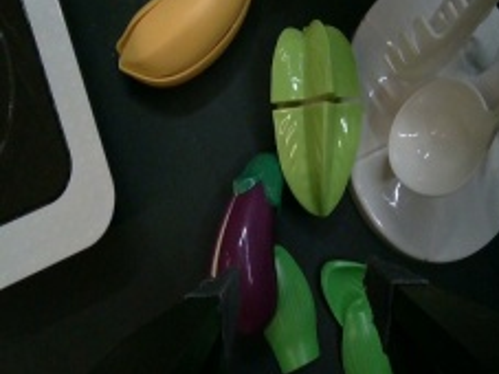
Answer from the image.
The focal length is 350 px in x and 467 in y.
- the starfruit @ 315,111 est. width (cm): 4.8
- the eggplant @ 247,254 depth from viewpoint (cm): 17.8
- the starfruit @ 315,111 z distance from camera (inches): 6.9
